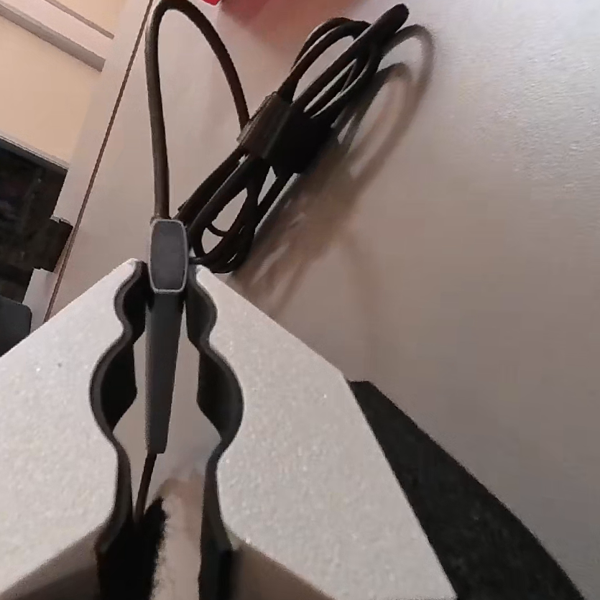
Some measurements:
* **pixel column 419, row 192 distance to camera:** 19.0 centimetres
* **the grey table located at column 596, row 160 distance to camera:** 15.0 centimetres
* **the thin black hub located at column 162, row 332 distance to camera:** 13.4 centimetres
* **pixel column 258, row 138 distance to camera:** 23.1 centimetres
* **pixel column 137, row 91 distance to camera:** 55.8 centimetres
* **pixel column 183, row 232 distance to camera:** 13.4 centimetres
